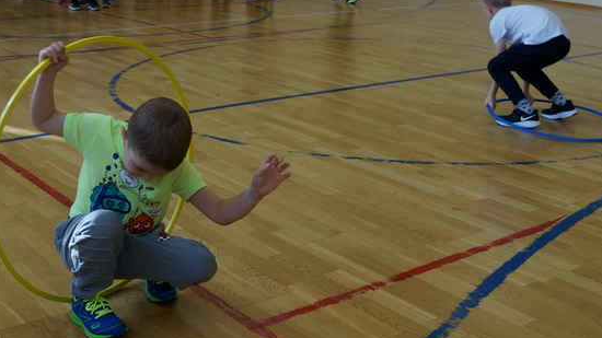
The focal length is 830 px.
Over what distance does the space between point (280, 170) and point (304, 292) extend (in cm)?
65

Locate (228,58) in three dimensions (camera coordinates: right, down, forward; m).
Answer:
(-0.63, -0.95, 7.17)

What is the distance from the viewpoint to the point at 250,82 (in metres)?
6.23

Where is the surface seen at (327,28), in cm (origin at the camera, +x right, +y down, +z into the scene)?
(29, -151, 906)

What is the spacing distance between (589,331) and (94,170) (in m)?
1.63

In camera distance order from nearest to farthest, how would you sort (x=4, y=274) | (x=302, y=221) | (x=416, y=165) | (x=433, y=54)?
(x=4, y=274) → (x=302, y=221) → (x=416, y=165) → (x=433, y=54)

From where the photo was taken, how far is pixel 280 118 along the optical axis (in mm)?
5169

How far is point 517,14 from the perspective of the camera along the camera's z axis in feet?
17.4

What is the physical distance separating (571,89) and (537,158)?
201cm

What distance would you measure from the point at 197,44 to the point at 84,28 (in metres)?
1.32

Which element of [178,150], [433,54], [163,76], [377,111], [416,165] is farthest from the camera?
[433,54]

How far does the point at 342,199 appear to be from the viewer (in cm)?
379

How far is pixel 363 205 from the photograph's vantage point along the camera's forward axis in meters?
3.73

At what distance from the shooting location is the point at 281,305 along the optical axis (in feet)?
9.09

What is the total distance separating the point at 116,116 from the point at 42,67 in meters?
2.68

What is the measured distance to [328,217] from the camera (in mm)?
3580

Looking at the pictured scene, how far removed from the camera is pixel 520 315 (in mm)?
2753

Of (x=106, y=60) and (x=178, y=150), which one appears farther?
(x=106, y=60)

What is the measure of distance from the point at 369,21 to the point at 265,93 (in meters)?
4.23

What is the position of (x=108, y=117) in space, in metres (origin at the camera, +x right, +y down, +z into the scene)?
(-0.60, -0.16, 2.58)

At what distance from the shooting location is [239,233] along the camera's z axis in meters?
3.38

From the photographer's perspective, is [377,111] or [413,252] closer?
[413,252]

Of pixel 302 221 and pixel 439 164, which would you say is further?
pixel 439 164
